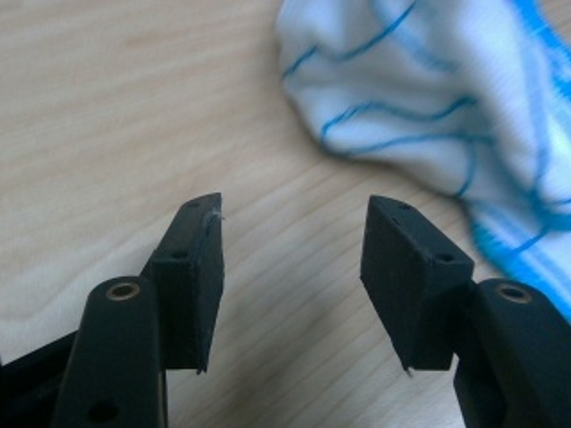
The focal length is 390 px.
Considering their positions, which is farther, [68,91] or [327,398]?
[68,91]

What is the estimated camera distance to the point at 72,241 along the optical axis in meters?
0.121

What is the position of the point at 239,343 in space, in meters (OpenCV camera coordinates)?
(-0.013, 0.037, 0.111)

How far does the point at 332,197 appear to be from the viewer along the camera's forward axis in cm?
14.1

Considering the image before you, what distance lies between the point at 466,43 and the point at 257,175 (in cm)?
7.6

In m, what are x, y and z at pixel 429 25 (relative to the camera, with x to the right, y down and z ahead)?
(0.041, -0.054, 0.113)

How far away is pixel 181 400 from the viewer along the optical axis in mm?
102

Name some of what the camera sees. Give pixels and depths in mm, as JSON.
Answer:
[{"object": "cloth", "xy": [454, 116], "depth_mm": 127}]

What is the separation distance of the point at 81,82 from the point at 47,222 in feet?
0.223

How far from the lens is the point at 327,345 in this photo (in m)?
0.114

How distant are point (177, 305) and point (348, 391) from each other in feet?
0.200

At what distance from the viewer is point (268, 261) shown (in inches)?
4.93

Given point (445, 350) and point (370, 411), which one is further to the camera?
point (370, 411)

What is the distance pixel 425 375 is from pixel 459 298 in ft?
0.160

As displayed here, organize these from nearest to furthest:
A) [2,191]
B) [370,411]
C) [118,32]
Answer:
[370,411]
[2,191]
[118,32]

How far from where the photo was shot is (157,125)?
0.150m

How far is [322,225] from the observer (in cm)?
13.5

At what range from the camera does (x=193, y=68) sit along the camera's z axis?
0.553 feet
